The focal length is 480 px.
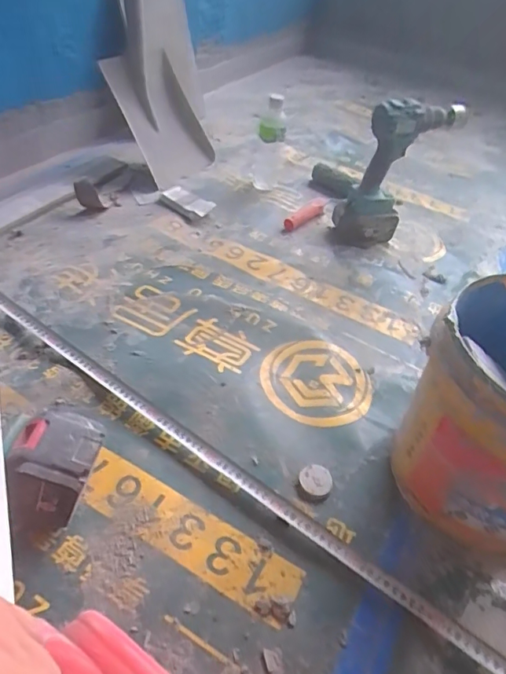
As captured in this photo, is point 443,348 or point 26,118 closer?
point 443,348

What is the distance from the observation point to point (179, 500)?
0.568m

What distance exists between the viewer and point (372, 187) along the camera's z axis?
0.947 meters

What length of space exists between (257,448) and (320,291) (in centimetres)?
36.5

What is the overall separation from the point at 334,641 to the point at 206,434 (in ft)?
0.887

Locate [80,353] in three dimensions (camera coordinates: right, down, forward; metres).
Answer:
(-0.246, 0.024, 0.691)

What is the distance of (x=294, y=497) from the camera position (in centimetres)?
58.5

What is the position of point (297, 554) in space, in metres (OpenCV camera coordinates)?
(0.049, 0.240, 0.536)

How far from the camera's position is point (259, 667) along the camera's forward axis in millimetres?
460

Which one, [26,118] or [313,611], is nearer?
[313,611]

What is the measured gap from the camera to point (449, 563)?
546mm

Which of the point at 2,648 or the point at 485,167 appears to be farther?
the point at 485,167

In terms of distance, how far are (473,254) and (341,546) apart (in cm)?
78.6

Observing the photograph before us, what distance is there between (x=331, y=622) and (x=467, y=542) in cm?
18.1

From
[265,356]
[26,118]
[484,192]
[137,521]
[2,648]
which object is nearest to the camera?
[2,648]

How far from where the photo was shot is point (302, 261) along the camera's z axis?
0.925 metres

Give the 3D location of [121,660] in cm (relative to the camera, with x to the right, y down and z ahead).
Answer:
(-8.9, 21.8, 32.7)

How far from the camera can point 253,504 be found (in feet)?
1.881

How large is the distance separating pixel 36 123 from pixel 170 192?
325 mm

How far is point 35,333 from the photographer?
27.93 inches

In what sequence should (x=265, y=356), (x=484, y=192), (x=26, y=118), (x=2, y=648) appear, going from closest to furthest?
(x=2, y=648)
(x=265, y=356)
(x=26, y=118)
(x=484, y=192)

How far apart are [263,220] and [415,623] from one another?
820 mm

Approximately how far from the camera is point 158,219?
0.965 meters
